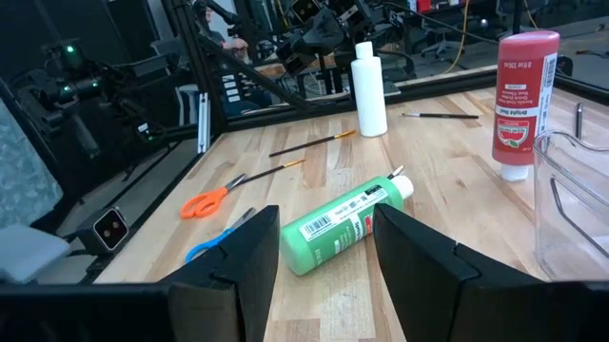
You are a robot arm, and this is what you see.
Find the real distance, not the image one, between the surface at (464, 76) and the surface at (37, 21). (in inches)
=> 118.4 inches
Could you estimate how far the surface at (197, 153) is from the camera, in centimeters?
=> 70.3 centimeters
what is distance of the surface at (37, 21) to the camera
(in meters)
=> 2.318 meters
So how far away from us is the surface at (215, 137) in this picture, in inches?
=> 30.4 inches
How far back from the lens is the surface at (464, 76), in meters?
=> 0.715 meters
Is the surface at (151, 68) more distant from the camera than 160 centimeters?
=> no
